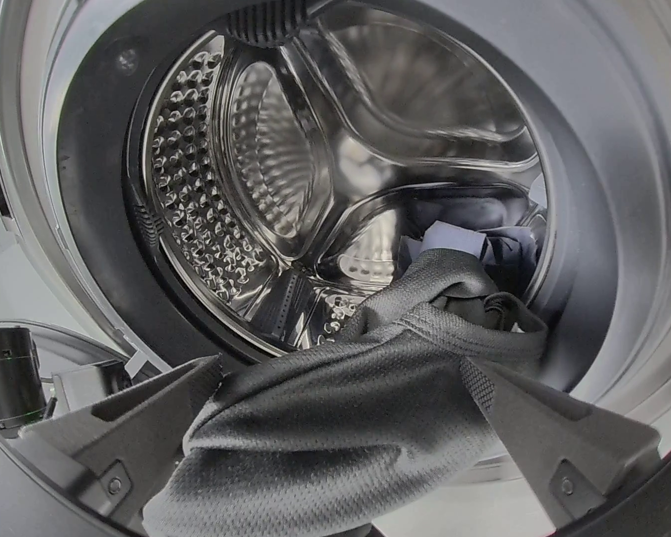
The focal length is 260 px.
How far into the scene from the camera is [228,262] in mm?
421

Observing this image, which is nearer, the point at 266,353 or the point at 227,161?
the point at 266,353

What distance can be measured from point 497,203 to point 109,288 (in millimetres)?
454

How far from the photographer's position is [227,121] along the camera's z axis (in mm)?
357

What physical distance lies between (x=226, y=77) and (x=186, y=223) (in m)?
0.234

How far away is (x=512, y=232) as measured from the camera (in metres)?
0.303

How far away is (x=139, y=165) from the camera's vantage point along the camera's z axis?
15.7 centimetres

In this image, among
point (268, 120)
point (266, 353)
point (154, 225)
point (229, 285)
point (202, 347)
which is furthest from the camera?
point (229, 285)

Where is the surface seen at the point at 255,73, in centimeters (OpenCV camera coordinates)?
(-12.1, -28.5, 30.4)

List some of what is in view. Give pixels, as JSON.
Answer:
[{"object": "dark grey mesh-knit garment", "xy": [325, 445]}]

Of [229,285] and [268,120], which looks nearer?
[268,120]

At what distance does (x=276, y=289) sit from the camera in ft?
1.424

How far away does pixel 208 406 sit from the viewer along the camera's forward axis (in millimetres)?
92

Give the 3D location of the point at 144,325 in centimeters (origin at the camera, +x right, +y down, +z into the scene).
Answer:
(-16.2, 5.4, 19.1)

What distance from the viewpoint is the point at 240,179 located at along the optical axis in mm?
423

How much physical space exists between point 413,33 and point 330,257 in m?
0.377

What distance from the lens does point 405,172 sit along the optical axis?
1.036ft

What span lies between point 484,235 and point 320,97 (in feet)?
0.866
